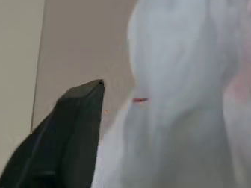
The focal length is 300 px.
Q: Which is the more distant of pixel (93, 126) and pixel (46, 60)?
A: Pixel (46, 60).
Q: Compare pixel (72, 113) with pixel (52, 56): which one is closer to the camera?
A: It looks like pixel (72, 113) is nearer.
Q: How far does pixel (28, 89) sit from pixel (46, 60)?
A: Just about 1.6in.
